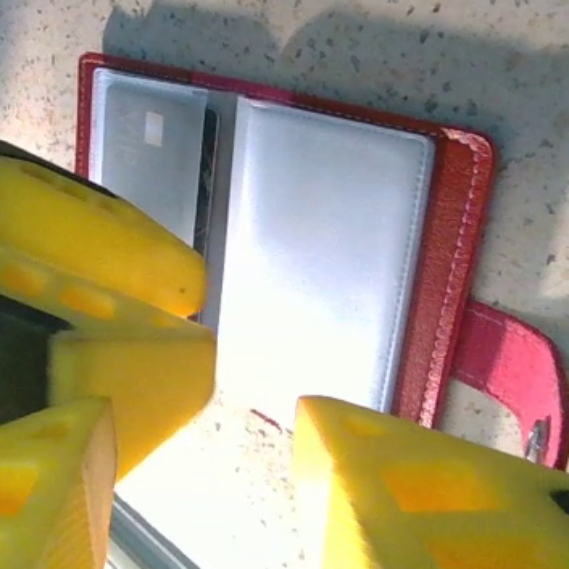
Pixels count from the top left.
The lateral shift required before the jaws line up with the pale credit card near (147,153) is 2 cm left.
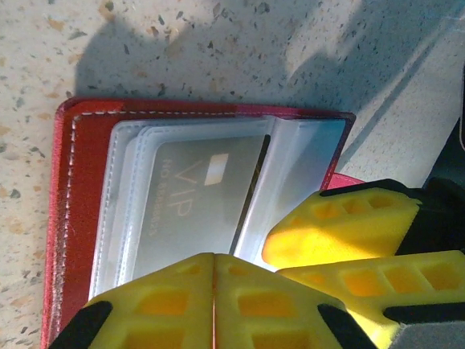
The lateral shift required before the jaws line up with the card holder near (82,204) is 3 cm left.
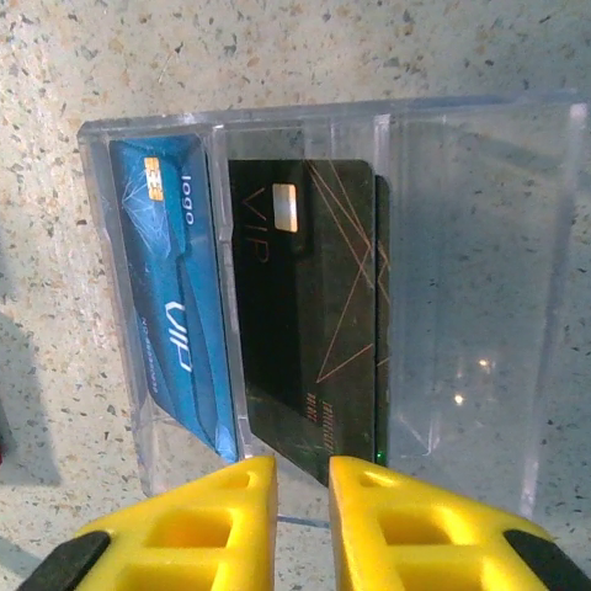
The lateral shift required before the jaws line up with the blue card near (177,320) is 3 cm left.
